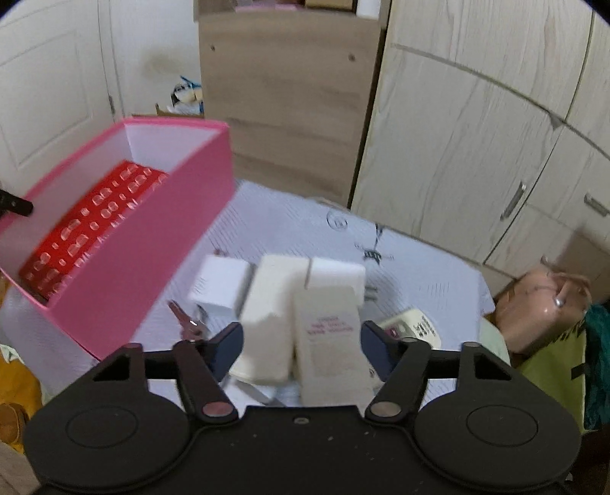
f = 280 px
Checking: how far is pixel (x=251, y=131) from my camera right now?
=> Approx. 0.689 meters.
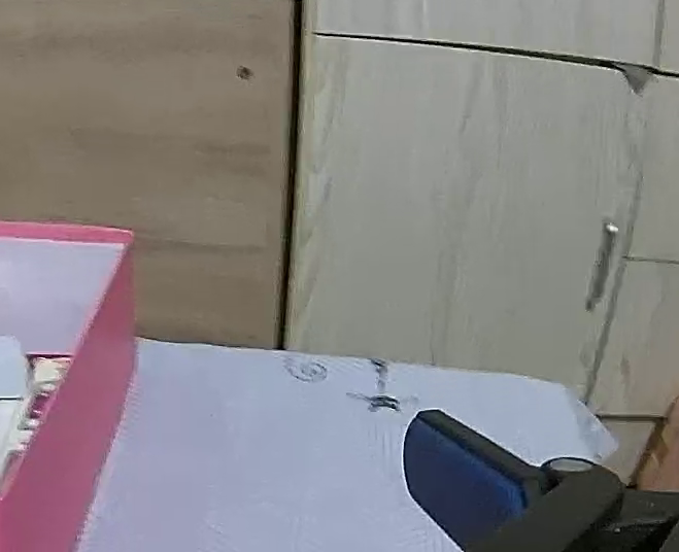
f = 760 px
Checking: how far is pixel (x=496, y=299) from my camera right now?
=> Approx. 0.885 meters.
